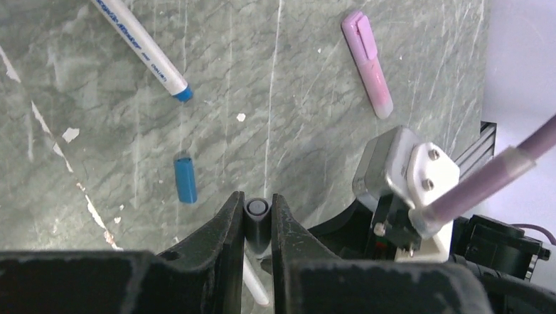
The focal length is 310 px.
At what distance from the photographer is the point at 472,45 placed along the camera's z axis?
18.57 inches

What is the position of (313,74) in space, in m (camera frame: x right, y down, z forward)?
(0.031, -0.074, 0.275)

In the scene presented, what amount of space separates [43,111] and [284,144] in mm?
172

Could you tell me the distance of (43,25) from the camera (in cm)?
15.2

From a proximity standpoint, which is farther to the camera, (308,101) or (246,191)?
(308,101)

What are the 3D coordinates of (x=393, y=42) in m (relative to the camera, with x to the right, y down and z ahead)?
(0.127, -0.126, 0.340)

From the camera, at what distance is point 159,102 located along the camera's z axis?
0.196 meters

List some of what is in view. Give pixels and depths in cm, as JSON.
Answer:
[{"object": "white barrel", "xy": [255, 285], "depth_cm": 27.4}, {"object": "pink highlighter", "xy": [368, 75], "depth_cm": 30.8}, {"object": "grey cap", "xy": [257, 222], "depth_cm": 12.5}, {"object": "loose blue cap", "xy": [185, 178], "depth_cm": 20.9}]

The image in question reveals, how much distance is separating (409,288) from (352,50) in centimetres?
29.1

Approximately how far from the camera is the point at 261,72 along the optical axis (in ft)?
0.787

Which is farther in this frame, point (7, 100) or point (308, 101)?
point (308, 101)

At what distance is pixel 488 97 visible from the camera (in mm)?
595

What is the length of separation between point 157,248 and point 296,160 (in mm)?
138

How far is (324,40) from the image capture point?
0.901 ft

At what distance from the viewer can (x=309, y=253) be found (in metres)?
0.077

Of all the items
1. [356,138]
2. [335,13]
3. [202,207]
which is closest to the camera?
[202,207]

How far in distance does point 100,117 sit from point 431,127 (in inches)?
16.49

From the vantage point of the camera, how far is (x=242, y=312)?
0.927ft
